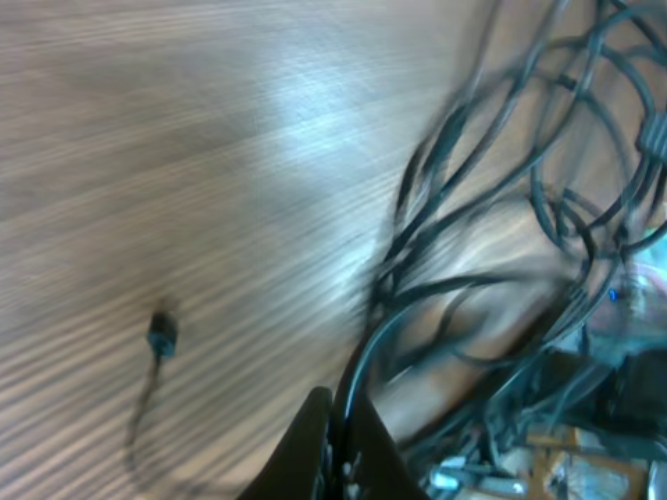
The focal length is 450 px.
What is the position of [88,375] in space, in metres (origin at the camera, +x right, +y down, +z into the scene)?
(-0.106, 0.054, 0.196)

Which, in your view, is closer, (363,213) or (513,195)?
(363,213)

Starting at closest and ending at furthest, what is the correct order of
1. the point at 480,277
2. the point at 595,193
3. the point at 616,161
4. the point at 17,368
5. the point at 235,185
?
the point at 17,368 → the point at 235,185 → the point at 480,277 → the point at 595,193 → the point at 616,161

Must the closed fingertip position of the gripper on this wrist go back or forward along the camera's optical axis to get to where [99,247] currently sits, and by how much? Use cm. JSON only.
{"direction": "forward", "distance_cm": 9.8}

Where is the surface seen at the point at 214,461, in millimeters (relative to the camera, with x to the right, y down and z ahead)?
(-64, 113, 241)

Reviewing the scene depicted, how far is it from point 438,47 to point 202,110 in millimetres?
193

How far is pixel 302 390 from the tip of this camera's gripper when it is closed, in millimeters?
189

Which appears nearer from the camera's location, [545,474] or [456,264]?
[456,264]

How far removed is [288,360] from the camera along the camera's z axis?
26.6 centimetres

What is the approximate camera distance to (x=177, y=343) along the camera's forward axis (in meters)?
0.220

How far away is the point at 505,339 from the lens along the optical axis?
0.434 m

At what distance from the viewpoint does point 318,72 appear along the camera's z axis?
258mm

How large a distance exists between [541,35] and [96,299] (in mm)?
437

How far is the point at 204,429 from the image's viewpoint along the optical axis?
235 mm

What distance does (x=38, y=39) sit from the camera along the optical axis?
171 mm

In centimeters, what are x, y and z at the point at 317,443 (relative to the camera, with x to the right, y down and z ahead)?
(-0.2, 3.0, 6.8)

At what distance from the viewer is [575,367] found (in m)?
0.401

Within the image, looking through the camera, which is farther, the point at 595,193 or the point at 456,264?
the point at 595,193

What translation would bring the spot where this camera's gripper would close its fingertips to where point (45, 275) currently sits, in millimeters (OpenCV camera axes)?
(-116, -24, 86)

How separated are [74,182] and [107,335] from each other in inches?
2.64

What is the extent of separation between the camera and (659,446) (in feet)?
1.079

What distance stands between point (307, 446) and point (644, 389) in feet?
1.243

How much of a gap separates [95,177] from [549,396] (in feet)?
1.318

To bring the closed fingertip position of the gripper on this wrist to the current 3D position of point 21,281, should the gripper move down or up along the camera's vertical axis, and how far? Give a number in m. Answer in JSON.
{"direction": "up", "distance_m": 0.022}

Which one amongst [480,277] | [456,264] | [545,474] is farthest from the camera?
[545,474]

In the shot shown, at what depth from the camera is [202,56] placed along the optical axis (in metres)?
0.213

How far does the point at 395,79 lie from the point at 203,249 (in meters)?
0.172
